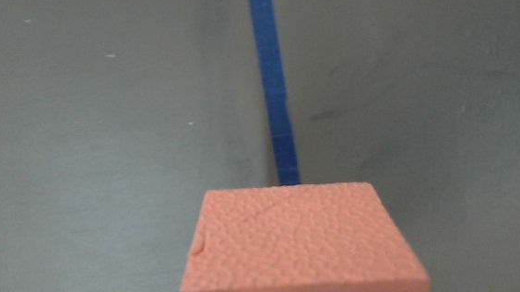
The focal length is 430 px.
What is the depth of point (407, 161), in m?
0.195
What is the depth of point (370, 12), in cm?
18.0
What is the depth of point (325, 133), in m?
0.193
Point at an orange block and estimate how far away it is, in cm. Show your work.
Pixel: (305, 281)
Edge pixels: (183, 278), (427, 278)
Size in the image = 427 - 183 = 244 px
True size ~ 5.8 cm
Distance from the camera = focal length * true size / size in the image = 430 * 5.8 / 244 = 10.2 cm
